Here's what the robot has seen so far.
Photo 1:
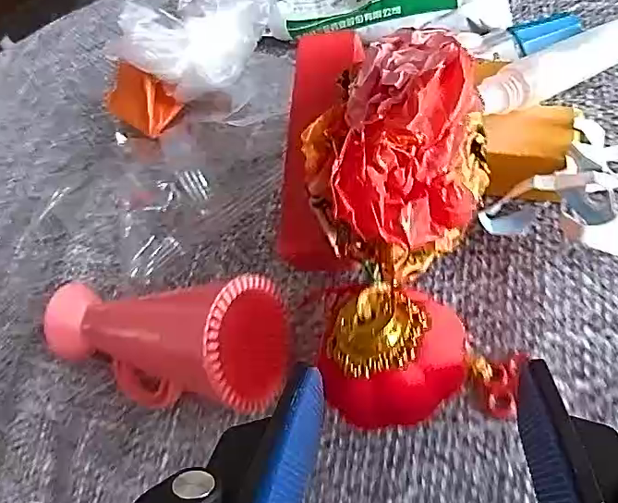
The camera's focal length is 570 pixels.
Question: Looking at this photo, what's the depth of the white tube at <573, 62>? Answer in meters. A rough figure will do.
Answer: 0.16

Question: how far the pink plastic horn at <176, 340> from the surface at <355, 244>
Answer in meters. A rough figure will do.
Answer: 0.06

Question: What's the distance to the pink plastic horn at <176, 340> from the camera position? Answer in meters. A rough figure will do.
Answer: 0.15

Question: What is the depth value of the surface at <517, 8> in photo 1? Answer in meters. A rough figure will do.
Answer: 0.21

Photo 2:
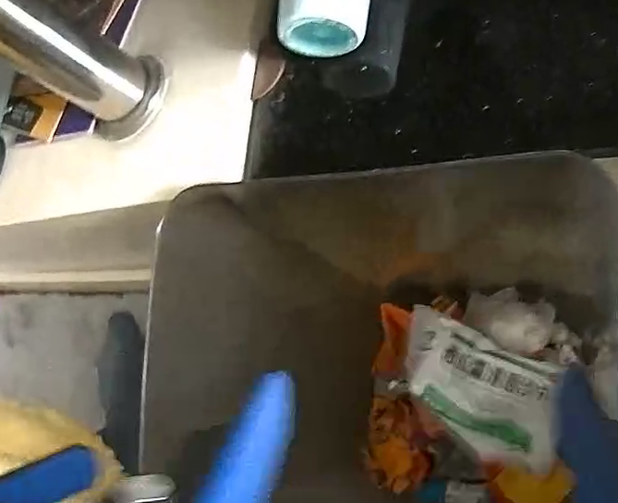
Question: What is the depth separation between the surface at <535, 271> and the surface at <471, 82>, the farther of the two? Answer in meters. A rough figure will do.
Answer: 0.05

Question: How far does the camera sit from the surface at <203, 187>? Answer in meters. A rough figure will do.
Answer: 0.25

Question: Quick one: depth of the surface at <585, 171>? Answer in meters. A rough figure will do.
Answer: 0.17

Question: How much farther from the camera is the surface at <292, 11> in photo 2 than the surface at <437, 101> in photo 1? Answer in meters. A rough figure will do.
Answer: 0.10

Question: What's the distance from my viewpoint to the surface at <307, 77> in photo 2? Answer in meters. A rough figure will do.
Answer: 0.26

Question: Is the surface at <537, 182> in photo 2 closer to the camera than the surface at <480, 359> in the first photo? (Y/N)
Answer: N.

